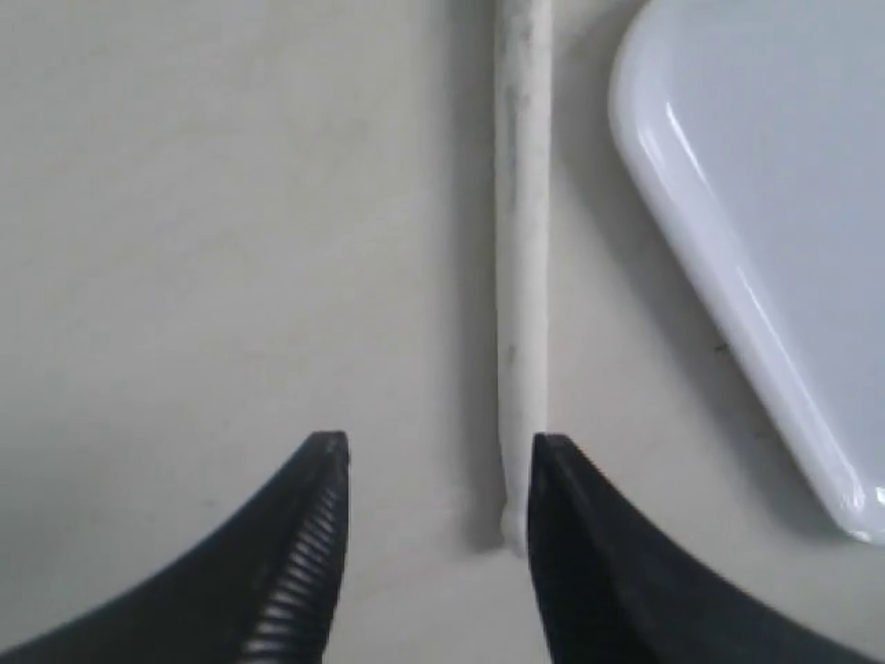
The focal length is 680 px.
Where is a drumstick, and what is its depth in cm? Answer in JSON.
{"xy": [523, 33], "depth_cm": 16.8}
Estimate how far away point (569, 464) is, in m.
0.10
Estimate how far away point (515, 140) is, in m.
0.17
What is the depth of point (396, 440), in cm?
20.3
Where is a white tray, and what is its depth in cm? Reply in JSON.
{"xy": [748, 103], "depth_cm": 18.0}
